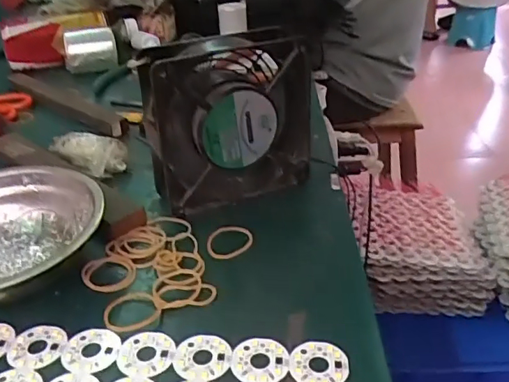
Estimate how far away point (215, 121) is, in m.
0.379
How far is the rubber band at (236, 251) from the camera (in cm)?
36.8
